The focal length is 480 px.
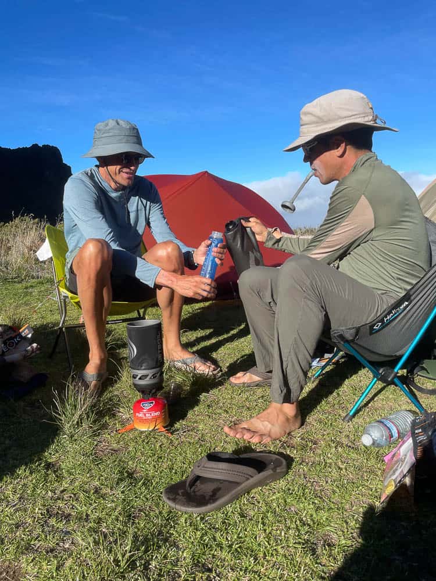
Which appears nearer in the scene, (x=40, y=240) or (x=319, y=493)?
(x=319, y=493)

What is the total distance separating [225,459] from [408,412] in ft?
3.26

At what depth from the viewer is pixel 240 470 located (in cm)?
180

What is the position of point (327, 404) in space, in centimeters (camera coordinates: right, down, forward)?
(60, 62, 261)

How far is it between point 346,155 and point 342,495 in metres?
1.48

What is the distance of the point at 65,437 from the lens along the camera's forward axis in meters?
2.24

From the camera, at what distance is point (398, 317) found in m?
2.14

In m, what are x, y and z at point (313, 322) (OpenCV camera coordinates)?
(0.42, 0.14, 2.12)

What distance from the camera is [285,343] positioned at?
7.02ft

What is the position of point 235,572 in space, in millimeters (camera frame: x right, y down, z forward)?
(53, 840, 1422)

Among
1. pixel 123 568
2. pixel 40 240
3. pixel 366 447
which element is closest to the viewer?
pixel 123 568

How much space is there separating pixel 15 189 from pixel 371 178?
49627 mm

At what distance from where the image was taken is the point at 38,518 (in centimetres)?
169

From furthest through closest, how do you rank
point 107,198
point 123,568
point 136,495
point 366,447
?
point 107,198 > point 366,447 > point 136,495 > point 123,568

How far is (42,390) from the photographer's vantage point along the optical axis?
288cm

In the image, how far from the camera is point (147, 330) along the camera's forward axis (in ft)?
7.78

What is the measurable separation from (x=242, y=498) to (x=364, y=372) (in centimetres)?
155

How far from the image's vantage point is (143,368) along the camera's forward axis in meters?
2.44

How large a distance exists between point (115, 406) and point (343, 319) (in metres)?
1.29

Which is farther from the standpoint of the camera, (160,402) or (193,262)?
(193,262)

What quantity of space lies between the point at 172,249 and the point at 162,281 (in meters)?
0.43

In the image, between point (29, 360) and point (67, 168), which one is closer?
point (29, 360)

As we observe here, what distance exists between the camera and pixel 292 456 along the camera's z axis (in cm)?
208
